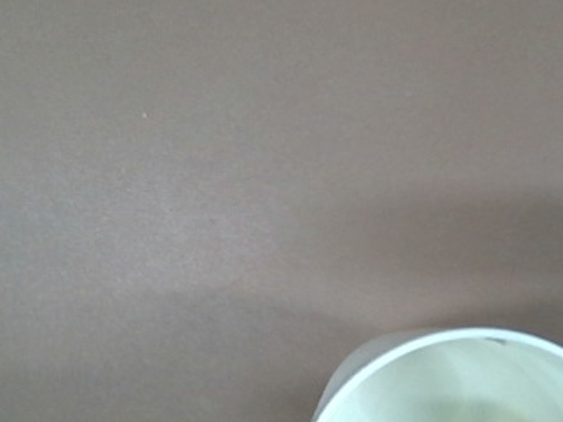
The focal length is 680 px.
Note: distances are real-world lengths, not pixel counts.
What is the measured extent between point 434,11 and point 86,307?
0.566 ft

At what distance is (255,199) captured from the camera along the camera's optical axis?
0.256m

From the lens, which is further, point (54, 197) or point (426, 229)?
point (54, 197)

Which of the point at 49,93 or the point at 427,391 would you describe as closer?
the point at 427,391

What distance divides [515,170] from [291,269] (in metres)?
0.090

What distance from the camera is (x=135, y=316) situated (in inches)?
10.29

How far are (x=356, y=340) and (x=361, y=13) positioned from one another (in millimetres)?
122

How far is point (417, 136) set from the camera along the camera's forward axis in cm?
24.8

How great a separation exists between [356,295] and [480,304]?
46 mm

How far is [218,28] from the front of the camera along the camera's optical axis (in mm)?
261

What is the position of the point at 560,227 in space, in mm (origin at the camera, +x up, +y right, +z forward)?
(-6, 102, 238)

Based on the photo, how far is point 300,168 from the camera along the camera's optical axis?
254 mm

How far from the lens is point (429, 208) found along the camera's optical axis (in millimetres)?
246

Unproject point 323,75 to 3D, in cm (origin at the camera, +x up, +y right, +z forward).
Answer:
(5.0, 1.6, 25.4)

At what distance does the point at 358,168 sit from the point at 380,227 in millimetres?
24

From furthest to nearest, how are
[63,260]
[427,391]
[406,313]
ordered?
[63,260] > [406,313] > [427,391]

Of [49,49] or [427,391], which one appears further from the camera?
[49,49]

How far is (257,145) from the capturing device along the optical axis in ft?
0.843

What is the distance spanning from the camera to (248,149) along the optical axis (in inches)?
10.14

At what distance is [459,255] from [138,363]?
128 millimetres

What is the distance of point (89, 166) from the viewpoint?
267mm

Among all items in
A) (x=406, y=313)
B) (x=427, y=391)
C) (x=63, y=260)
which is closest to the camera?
(x=427, y=391)

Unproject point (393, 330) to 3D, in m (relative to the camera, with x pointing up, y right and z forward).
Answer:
(-0.044, 0.042, 0.246)
